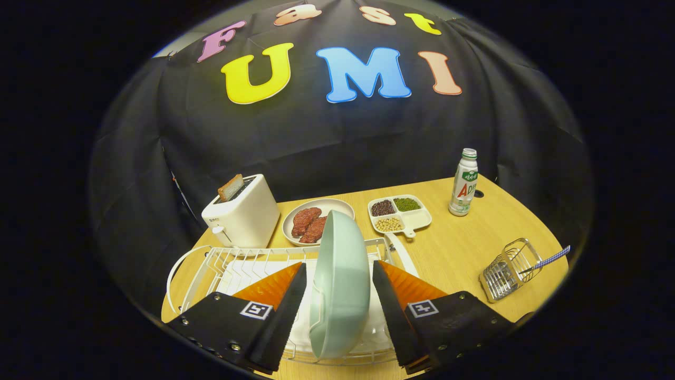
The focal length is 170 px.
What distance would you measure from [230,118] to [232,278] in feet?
2.123

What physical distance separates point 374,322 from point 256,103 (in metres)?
0.800

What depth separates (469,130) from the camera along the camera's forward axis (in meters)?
0.614

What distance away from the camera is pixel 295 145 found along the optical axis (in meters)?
0.604

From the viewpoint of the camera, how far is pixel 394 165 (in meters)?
0.683

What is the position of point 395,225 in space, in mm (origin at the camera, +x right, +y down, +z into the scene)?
(129, 77, 394)

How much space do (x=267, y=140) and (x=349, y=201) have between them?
0.406 metres

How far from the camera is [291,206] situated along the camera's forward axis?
57.7 cm

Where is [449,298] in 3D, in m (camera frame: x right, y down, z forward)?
(0.058, 0.063, 0.063)

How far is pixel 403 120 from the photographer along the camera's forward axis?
1.960 feet

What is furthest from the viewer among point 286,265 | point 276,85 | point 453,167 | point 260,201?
point 453,167

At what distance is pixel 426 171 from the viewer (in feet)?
2.309

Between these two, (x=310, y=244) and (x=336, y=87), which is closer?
(x=310, y=244)

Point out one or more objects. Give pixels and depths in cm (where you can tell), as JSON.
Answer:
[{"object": "white bottle", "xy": [464, 184], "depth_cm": 33.7}, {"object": "blue checked handle", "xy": [551, 258]}, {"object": "white wire dish rack", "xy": [211, 264]}, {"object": "small wire basket", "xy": [509, 272]}, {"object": "white toaster", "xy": [245, 218], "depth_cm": 34.3}, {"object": "pale green plate", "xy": [337, 285], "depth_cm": 9.4}]

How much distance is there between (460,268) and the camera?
9.80 inches

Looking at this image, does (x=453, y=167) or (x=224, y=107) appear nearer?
(x=224, y=107)

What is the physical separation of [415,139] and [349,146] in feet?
0.936

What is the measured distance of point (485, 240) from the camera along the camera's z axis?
284mm
